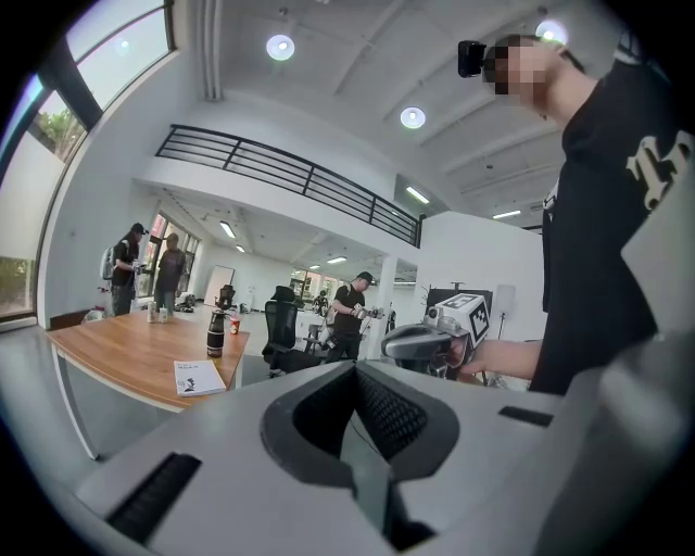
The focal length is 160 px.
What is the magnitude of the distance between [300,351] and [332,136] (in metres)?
4.514

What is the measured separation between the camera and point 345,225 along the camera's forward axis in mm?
3078

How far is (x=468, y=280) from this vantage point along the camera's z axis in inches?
111.42

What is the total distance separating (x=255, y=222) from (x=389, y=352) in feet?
14.397

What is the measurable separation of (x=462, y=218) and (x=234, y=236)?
19.379ft

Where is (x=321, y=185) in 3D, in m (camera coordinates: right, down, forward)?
(-0.604, -1.920, 3.007)

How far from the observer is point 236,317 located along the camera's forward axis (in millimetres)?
1145

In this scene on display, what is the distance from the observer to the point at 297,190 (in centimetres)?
281.6

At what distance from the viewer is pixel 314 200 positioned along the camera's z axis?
109.36 inches

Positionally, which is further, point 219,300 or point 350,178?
point 219,300

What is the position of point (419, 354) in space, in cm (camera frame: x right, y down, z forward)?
(10.1, 11.1, 22.1)

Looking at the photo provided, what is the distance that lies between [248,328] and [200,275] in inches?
139.83

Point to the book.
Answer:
(199,377)

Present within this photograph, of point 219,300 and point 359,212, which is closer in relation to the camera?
point 359,212

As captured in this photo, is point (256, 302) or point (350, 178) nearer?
point (350, 178)

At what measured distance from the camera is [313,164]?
2876 mm

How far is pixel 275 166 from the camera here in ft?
8.402

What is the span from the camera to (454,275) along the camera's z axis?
3.114 metres
